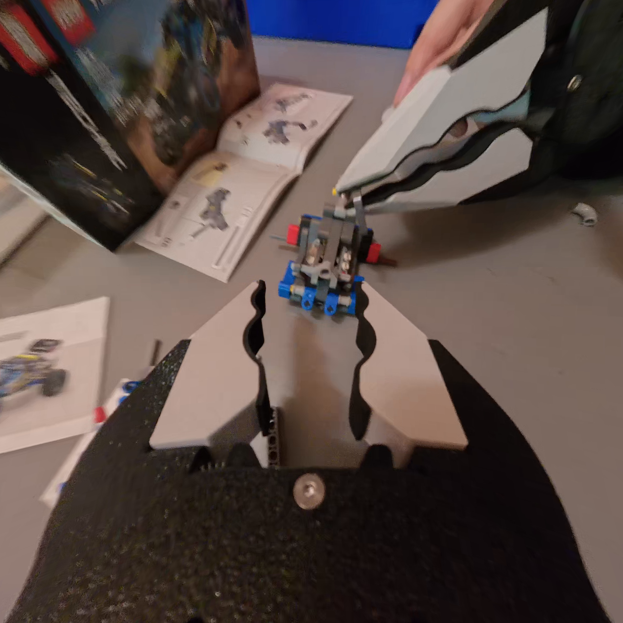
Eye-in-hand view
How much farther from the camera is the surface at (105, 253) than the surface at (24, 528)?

8.3 centimetres

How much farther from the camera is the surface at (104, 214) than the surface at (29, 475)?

4.4 centimetres

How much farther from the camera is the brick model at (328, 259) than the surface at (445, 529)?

12.8 centimetres

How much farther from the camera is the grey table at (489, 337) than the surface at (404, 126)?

5.5 centimetres

